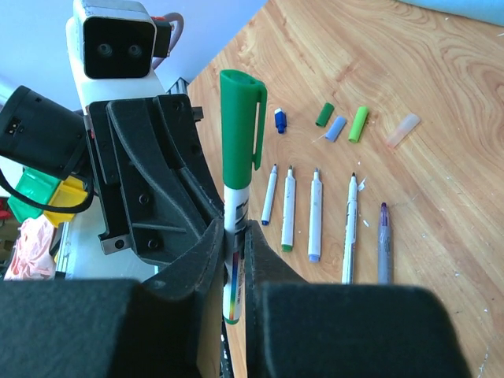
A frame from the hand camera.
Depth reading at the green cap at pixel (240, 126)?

about 9.9 cm

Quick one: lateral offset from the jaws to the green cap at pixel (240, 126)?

right: 0.3 cm

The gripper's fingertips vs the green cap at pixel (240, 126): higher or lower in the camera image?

lower

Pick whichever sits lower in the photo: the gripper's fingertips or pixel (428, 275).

pixel (428, 275)

